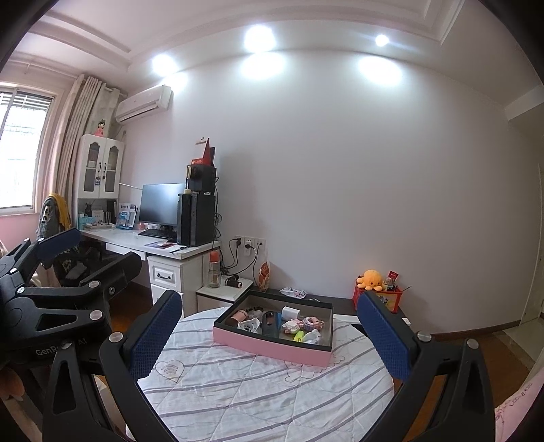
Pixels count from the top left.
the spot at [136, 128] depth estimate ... 6.2 ft
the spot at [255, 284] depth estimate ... 5.3 ft
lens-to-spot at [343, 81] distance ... 4.3 ft
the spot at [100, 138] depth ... 5.2 ft
